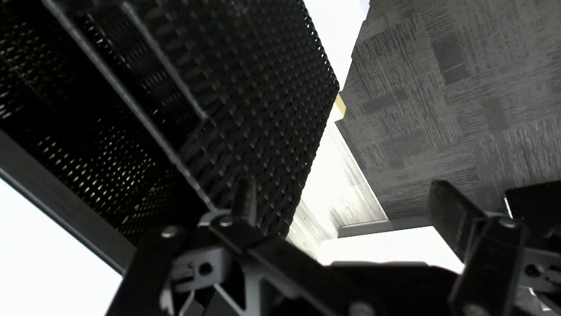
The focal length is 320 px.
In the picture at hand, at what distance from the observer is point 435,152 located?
4.814 ft

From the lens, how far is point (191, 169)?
20.3 cm

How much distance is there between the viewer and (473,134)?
4.476 ft

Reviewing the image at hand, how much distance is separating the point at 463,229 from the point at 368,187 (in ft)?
5.312

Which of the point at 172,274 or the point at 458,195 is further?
the point at 458,195

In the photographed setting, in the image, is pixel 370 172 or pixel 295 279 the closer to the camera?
pixel 295 279

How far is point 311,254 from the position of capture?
2.143m

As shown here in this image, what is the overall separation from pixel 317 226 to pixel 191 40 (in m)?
1.875

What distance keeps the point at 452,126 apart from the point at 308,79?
1210 millimetres

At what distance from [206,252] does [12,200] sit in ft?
0.442

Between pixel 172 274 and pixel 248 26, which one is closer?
pixel 172 274

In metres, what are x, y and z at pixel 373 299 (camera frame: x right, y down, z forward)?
(0.021, 0.032, 0.073)

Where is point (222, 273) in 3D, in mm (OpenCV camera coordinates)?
(-22, 41, 116)

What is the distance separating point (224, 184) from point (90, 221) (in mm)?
84

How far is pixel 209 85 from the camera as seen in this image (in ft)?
0.768

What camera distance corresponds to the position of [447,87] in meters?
1.281

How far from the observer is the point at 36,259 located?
18.1cm

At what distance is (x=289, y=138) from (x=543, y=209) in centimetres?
150.7

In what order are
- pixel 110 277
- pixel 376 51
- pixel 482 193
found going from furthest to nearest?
pixel 482 193 → pixel 376 51 → pixel 110 277

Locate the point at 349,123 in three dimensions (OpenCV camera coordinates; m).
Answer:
(0.314, -0.165, 1.505)

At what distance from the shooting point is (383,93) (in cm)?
137.1

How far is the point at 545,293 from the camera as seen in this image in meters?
0.114

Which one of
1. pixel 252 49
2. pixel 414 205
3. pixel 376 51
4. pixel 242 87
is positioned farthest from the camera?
pixel 414 205
